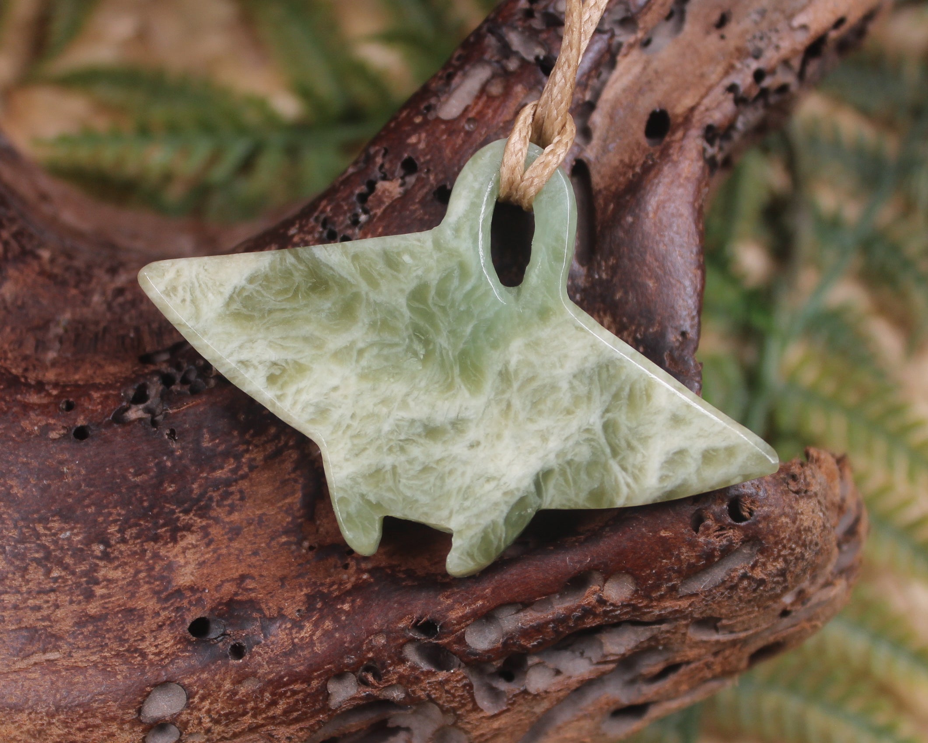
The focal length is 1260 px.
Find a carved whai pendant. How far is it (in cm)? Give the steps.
Pixel: (455, 378)
Opposite edges: (139, 276), (770, 471)
Apparent size = √((770 − 139)² + (471 − 276)²) = 660 px
Physical size ≈ 5.4 cm
Depth = focal length × physical size / apparent size = 1260 × 5.4 / 660 = 10.3 cm
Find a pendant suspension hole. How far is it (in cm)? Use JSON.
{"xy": [510, 241], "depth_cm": 11.0}
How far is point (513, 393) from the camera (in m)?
0.103
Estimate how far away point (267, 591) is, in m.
0.107
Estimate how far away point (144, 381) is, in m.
0.110
